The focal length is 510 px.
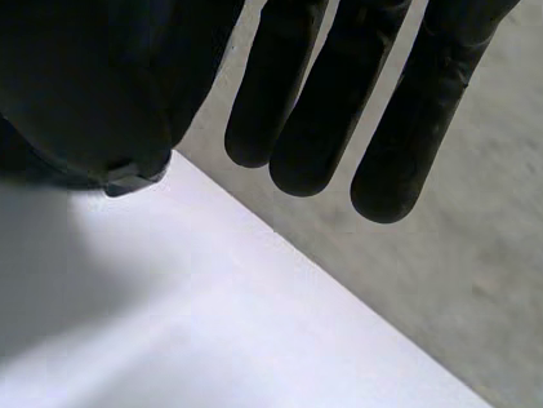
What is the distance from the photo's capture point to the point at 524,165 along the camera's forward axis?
62.7 cm

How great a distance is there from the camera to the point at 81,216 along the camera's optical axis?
1.508 feet

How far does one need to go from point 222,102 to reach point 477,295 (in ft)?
1.42

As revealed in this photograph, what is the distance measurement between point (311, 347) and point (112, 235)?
0.737ft

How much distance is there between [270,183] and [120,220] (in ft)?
0.94

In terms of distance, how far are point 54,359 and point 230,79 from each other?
51.4 cm

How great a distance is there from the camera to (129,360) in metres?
0.35

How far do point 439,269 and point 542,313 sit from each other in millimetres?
127

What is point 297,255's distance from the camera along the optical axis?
27.90 inches

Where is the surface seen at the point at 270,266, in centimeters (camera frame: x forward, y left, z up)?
(61.8, 0.2, -7.6)

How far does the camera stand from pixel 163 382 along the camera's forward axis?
35.0cm

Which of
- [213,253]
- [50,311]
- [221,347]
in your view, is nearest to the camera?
[50,311]

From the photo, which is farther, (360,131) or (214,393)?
(360,131)

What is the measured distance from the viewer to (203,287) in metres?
0.48

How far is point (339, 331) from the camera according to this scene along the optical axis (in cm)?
58.4

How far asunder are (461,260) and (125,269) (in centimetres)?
43.3

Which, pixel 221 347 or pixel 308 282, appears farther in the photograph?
pixel 308 282

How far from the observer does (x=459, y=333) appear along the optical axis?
67.7 cm

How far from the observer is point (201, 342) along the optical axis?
41.4 cm

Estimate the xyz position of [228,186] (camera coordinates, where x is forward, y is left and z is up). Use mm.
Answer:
(759, 64, 26)

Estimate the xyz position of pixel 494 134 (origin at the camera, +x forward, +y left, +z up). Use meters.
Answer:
(0.632, -0.266, 0.083)

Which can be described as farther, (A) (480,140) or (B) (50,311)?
(A) (480,140)

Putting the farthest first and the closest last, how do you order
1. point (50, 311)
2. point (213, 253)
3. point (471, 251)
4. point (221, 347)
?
1. point (471, 251)
2. point (213, 253)
3. point (221, 347)
4. point (50, 311)
